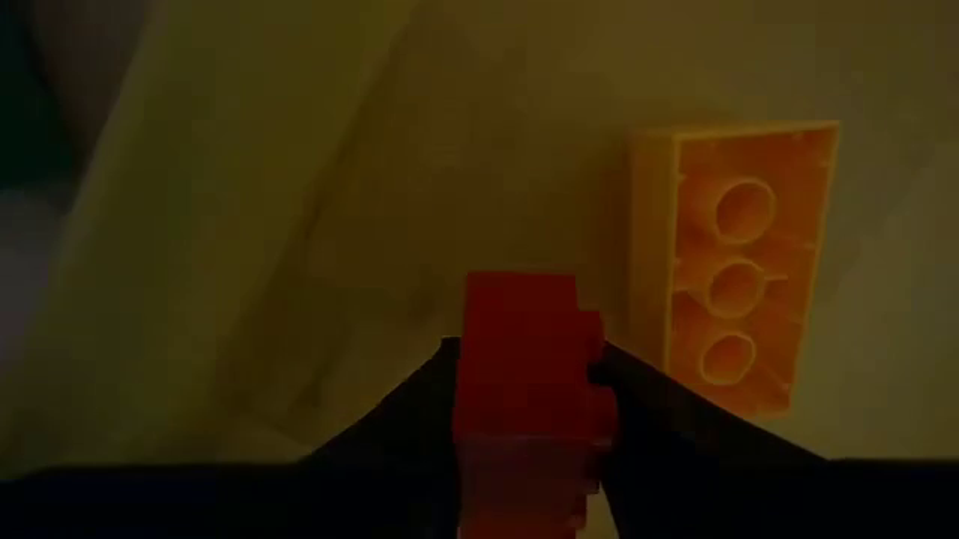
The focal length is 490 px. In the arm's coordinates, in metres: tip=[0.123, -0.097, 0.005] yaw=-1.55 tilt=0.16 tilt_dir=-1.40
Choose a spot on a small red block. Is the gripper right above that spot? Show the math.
Small red block: at (525, 352)
Going straight down, the gripper lands at: (527, 358)
Error right in the image ≈ -0.008 m
Error up in the image ≈ 0.015 m
Image right, in the arm's axes = (cos(yaw), sin(yaw)) = (cos(-1.55), sin(-1.55)) = (0.021, -1.000)
Image up, in the arm's axes = (-sin(yaw), cos(yaw)) = (1.000, 0.021)
Move = error right * image right + error up * image up = -0.008 * (0.021, -1.000) + 0.015 * (1.000, 0.021) = (0.015, 0.008) m
Target = tip + move = (0.123, -0.097) + (0.015, 0.008) = (0.138, -0.089) m
Length of the move = sqrt(0.015^2 + 0.008^2) = 0.017 m
Lined up (within 0.02 m)? 0.017 < 0.02, so yes
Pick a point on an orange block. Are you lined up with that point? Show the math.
Orange block: at (734, 285)
Going straight down, the gripper lands at: (527, 358)
Error right in the image ≈ 0.039 m
Error up in the image ≈ 0.019 m
Image right, in the arm's axes = (cos(yaw), sin(yaw)) = (cos(-1.55), sin(-1.55)) = (0.021, -1.000)
Image up, in the arm's axes = (-sin(yaw), cos(yaw)) = (1.000, 0.021)
Move = error right * image right + error up * image up = 0.039 * (0.021, -1.000) + 0.019 * (1.000, 0.021) = (0.020, -0.039) m
Target = tip + move = (0.123, -0.097) + (0.020, -0.039) = (0.143, -0.136) m
Length of the move = sqrt(0.020^2 + (-0.039)^2) = 0.044 m
Lined up (within 0.02 m)? 0.044 >= 0.02, so no
